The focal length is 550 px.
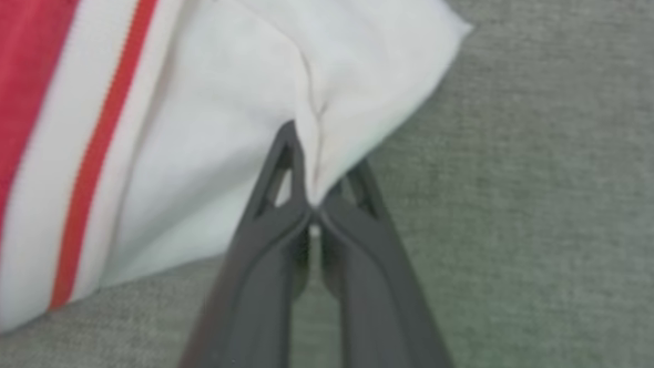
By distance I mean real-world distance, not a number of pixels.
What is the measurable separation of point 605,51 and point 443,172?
4.6 centimetres

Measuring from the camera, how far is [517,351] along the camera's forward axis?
0.114 m

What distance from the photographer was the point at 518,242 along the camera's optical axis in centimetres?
11.5

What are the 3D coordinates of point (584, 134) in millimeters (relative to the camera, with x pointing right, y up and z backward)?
(55, 11, -117)

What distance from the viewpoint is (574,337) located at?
0.375ft

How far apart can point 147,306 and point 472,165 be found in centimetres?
7.5

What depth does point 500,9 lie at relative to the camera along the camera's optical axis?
119 mm

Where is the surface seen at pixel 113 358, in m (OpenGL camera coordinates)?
(-0.044, -0.036, -0.117)

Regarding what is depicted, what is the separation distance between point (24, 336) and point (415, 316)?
92mm

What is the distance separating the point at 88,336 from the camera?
117mm

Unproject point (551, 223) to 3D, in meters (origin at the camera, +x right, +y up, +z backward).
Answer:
(0.046, -0.008, -0.116)

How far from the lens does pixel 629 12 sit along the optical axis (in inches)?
4.68

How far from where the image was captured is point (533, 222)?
0.116 metres

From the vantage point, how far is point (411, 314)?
0.220 feet

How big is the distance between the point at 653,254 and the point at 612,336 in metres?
0.019

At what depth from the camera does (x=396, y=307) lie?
6.8cm
